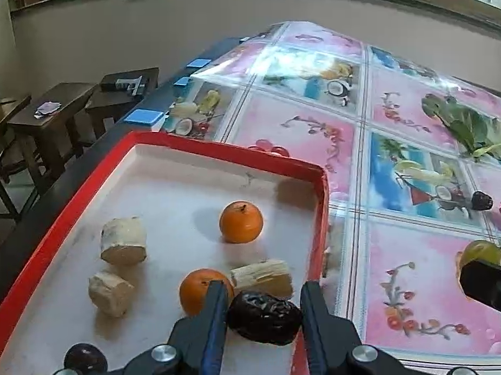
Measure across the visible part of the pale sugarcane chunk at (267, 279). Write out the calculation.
Physical size ≈ 4.0 cm
Opposite edges: (230, 279), (290, 279)
Apparent size = 290 − 230 = 60 px
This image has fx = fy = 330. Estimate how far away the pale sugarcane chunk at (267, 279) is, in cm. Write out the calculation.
Depth = focal length × physical size / apparent size = 330 × 4.0 / 60 = 22.0 cm
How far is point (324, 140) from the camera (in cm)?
37.0
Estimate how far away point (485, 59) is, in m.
1.09
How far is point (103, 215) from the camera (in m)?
0.27
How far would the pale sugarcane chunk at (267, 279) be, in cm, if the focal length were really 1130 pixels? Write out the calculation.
Depth = focal length × physical size / apparent size = 1130 × 4.0 / 60 = 75.3 cm
